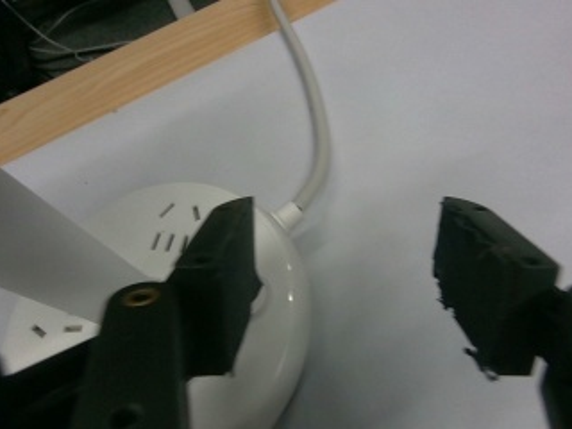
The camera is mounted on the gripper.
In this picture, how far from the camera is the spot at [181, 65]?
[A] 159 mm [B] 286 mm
B

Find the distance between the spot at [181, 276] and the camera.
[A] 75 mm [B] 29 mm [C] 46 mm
A

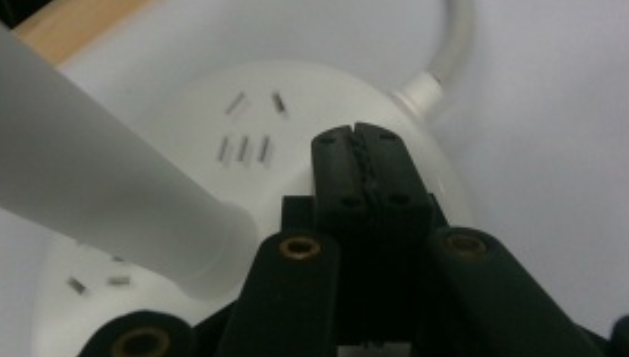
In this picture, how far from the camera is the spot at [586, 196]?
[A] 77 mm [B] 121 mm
B

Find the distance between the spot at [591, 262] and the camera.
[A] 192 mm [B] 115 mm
B

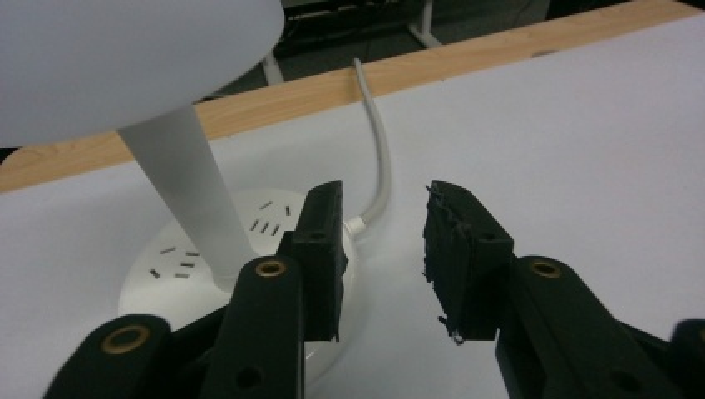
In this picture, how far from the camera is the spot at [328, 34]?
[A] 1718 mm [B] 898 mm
A

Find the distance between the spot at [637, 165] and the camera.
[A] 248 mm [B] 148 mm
A

